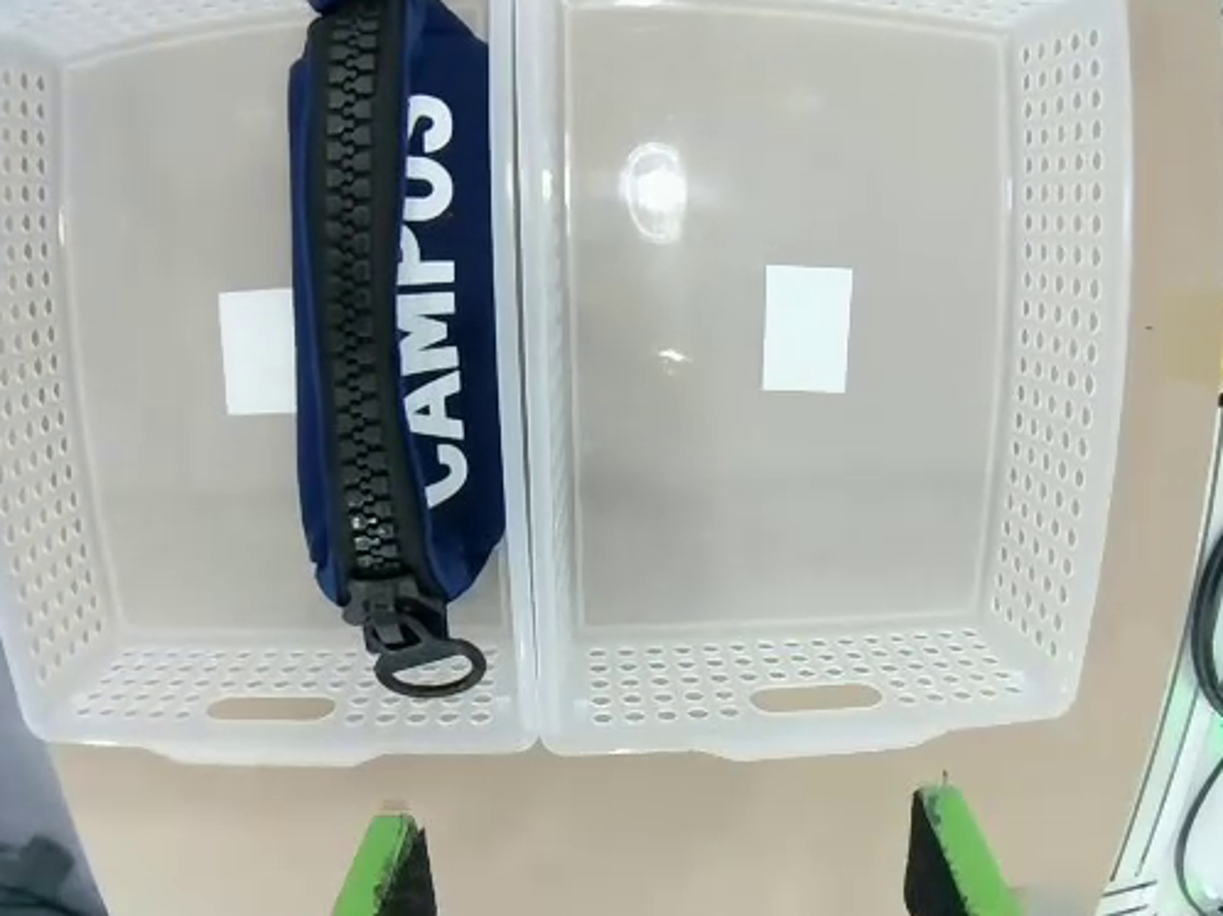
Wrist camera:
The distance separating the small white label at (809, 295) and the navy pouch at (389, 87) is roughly 7 inches.
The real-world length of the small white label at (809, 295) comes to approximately 2 inches.
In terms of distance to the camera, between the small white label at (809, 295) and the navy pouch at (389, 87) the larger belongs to the small white label.
